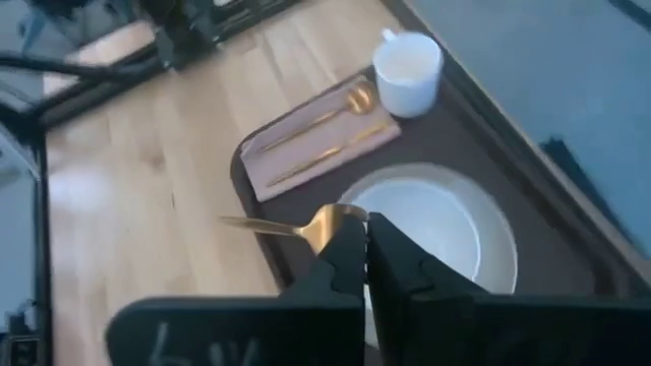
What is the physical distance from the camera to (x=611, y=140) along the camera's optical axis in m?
1.234

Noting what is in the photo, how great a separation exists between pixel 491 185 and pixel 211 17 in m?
0.600

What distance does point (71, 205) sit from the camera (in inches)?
22.69

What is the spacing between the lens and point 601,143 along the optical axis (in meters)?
1.239

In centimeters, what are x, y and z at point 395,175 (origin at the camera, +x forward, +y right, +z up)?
(45.3, 9.9, 0.9)

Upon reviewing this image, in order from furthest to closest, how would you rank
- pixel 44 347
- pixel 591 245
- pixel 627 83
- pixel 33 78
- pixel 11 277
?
pixel 627 83, pixel 33 78, pixel 11 277, pixel 44 347, pixel 591 245

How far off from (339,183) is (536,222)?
0.847 ft

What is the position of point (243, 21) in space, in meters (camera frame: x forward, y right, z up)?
(0.648, -0.160, 0.320)

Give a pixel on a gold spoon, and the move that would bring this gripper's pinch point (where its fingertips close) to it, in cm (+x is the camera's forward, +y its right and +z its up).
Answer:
(360, 98), offset (40.4, 4.7, 15.0)

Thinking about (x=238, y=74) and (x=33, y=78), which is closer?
(x=238, y=74)

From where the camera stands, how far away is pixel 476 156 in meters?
0.452

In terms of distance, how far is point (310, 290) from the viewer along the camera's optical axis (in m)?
0.061

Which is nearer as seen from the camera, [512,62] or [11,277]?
[11,277]

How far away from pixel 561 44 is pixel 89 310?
6.300ft

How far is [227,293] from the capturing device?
451mm

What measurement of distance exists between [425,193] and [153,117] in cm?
52.1

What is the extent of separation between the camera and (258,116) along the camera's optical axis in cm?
56.4

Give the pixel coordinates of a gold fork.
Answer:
(286, 229)

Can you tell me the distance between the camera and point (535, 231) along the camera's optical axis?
39.8cm
